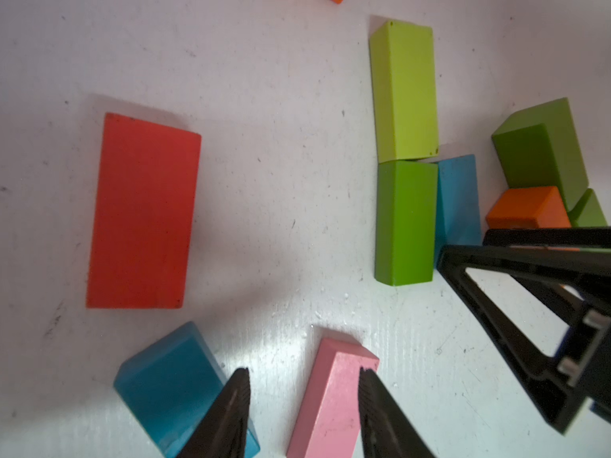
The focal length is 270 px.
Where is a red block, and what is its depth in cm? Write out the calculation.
Location: (142, 209)
Opposite edges: (134, 308), (153, 123)
Size in the image = sqrt((153 - 134)**2 + (308 - 123)**2) = 186 px
Real size ~ 6.0 cm
Distance from the camera = focal length * real size / size in the image = 270 * 6.0 / 186 = 8.7 cm
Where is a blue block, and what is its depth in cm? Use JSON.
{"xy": [170, 383], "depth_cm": 9.9}
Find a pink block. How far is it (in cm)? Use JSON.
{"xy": [331, 403], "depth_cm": 12.7}
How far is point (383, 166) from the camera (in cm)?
14.1
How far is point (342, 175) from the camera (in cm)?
13.6
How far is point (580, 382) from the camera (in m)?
0.10
